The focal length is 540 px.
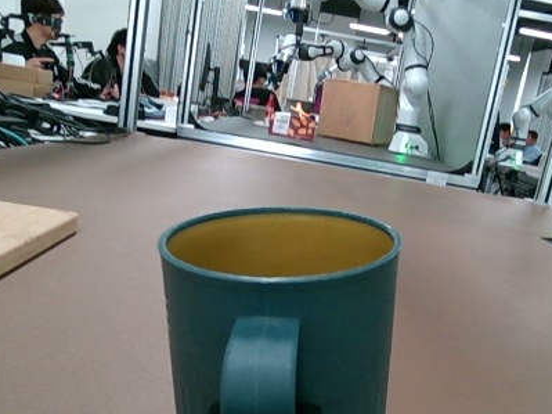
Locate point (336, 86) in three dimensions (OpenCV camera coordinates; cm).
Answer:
(32.2, -63.0, 284.3)

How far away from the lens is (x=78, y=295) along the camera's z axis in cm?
36.0

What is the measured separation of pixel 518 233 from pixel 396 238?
32.19 inches

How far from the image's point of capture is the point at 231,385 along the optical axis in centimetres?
11.9

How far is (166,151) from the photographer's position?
122.1 cm

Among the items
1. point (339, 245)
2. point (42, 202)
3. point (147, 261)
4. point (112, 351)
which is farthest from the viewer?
point (42, 202)

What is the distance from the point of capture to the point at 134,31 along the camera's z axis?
145.1 centimetres

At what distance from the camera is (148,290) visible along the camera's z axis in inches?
15.37

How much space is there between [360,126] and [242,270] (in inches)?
103.49

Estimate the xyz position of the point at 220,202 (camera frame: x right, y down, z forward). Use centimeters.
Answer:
(-7.6, -0.5, 74.5)

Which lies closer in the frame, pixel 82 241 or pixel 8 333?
pixel 8 333

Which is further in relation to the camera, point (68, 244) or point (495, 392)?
point (68, 244)

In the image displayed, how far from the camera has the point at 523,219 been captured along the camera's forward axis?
1.07 m

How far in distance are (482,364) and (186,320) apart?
10.47 inches

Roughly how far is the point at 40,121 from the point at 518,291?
1076 millimetres

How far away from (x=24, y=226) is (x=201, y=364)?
0.35 metres

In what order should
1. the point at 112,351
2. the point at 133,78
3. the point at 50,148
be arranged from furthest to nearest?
the point at 133,78, the point at 50,148, the point at 112,351

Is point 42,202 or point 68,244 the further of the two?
point 42,202

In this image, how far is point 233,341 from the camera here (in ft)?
0.41

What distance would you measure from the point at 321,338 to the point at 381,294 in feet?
0.07

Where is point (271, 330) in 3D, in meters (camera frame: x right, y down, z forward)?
(-0.001, 0.030, 0.129)

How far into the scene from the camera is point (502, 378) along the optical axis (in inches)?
13.02

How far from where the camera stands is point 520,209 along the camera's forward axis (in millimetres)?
1210
